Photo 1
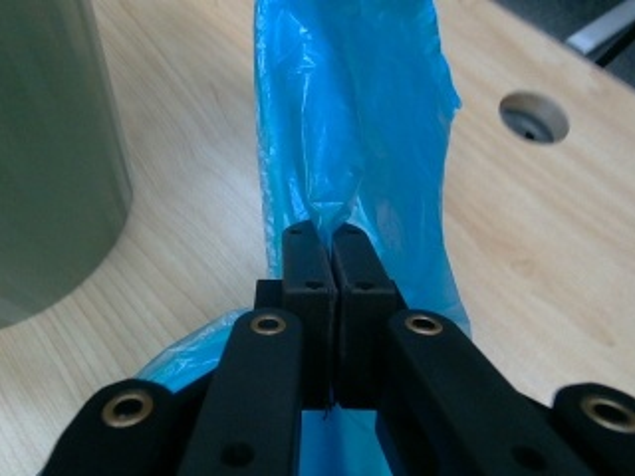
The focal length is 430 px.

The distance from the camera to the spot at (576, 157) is 0.31m.
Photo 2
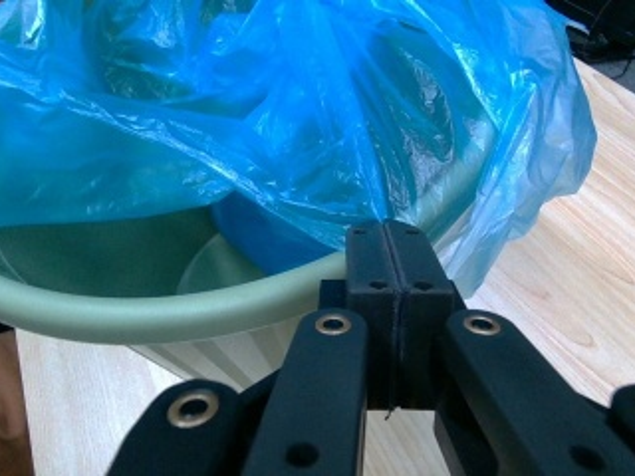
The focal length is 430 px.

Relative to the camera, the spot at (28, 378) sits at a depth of 0.31m.
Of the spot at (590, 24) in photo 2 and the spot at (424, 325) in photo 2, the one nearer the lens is the spot at (424, 325) in photo 2.
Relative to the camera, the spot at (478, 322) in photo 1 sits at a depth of 0.24m.
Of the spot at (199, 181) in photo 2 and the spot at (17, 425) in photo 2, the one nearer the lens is the spot at (199, 181) in photo 2.
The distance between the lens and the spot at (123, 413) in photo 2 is 0.29m.
